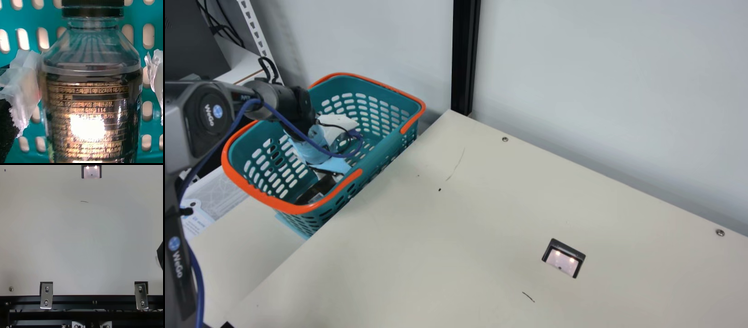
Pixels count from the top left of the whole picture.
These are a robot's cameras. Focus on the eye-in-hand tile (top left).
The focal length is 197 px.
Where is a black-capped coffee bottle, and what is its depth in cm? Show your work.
Pixel: (93, 107)
Edge pixels: (44, 84), (141, 84)
Apparent size = 141 − 44 = 97 px
Physical size ≈ 5.4 cm
Distance from the camera = focal length × physical size / apparent size = 197 × 5.4 / 97 = 11.0 cm
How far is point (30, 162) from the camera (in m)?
0.205
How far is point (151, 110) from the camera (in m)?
0.188
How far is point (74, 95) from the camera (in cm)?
10.1
